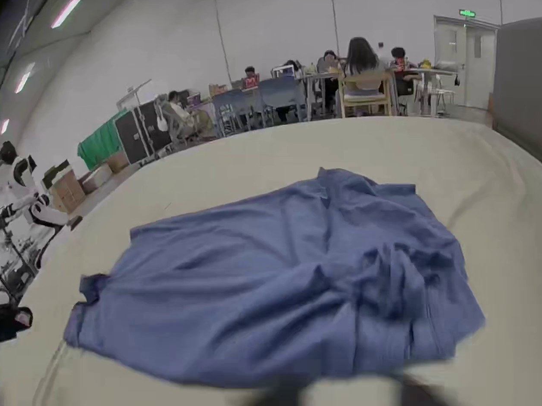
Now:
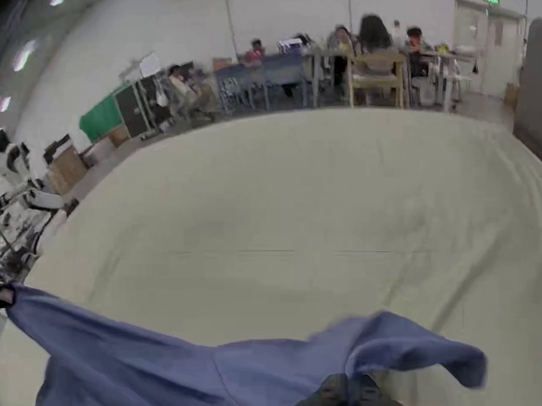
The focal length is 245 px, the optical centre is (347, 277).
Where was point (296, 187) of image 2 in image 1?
[315, 167]
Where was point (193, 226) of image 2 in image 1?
[226, 199]
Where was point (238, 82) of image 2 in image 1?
[234, 108]
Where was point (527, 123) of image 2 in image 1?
[502, 116]
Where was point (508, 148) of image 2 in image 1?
[488, 137]
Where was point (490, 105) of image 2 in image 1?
[473, 115]
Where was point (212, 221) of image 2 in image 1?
[245, 194]
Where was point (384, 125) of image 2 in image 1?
[380, 127]
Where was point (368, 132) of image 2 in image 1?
[367, 132]
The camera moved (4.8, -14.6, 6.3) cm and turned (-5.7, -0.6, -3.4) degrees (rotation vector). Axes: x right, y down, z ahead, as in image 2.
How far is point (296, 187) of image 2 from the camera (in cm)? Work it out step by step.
Same point in image 1: (315, 167)
Lens distortion: too large to triangulate
Estimated depth: about 47.2 cm
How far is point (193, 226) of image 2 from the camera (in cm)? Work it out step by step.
Same point in image 1: (226, 199)
Lens distortion: too large to triangulate
Estimated depth: about 43.0 cm
